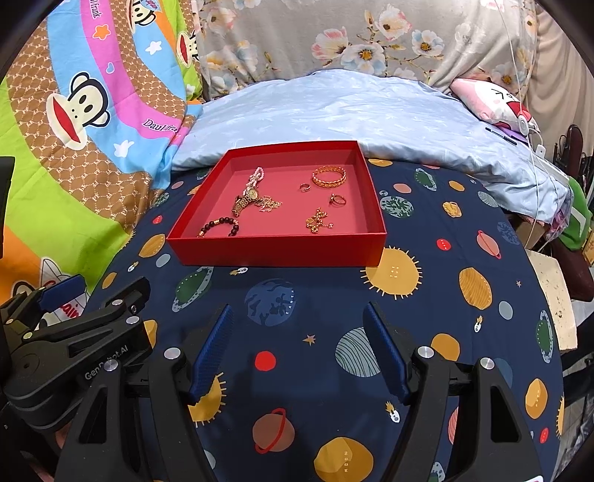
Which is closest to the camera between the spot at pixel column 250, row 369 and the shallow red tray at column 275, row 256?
The spot at pixel column 250, row 369 is nearer.
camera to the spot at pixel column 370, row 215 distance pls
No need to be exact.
Its depth is about 28 cm.
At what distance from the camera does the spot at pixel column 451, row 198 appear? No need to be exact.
Depth: 32 cm.
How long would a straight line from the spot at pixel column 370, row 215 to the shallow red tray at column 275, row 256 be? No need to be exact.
Somewhere around 13 cm.
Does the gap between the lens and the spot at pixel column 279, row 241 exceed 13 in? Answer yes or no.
no
